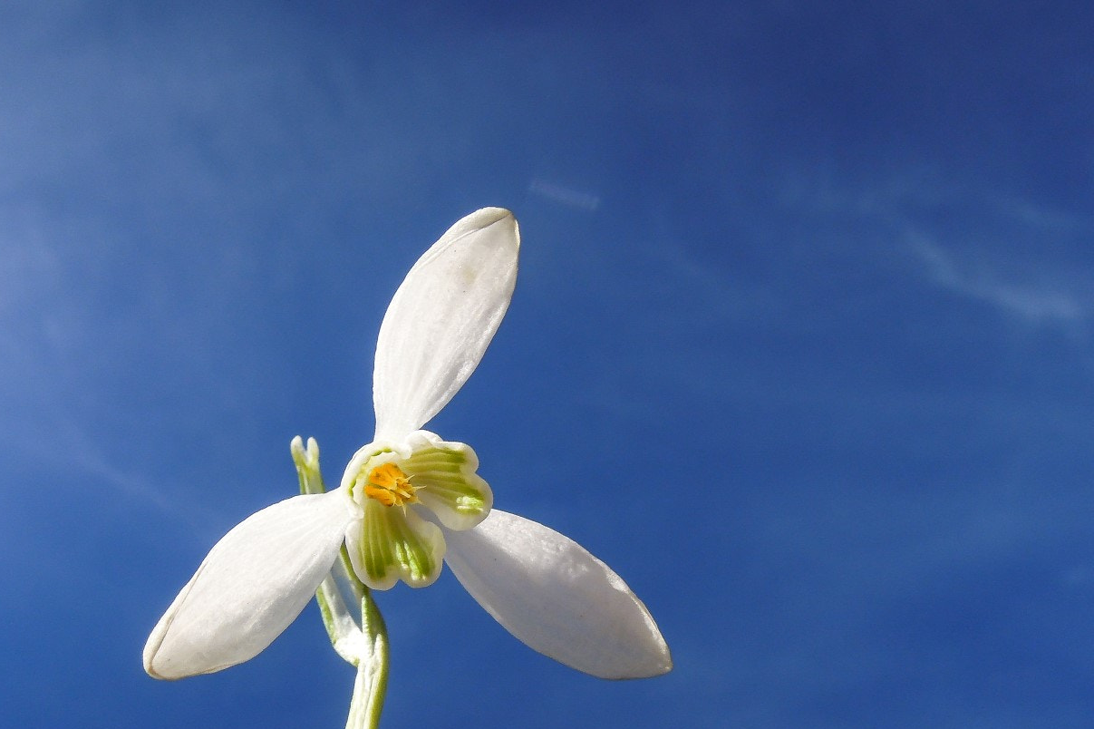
What is the direct line distance between the drooping white petal seen at x=444, y=320 and the white flower seen at x=417, y=506? Reply in plain English.
The distance separating the drooping white petal seen at x=444, y=320 and the white flower seen at x=417, y=506 is roughly 1.4 cm.
For the log: distance between the spot at pixel x=323, y=535 and the spot at pixel x=606, y=642? Reply in plain English.
The estimated distance from the spot at pixel x=606, y=642 to the spot at pixel x=323, y=535 is 2.2 cm.
Tell me the distance from the viewpoint to the white flower seen at x=417, y=506. Reply in plain English.
In this image, the depth of the white flower seen at x=417, y=506 is roughly 10.2 cm.
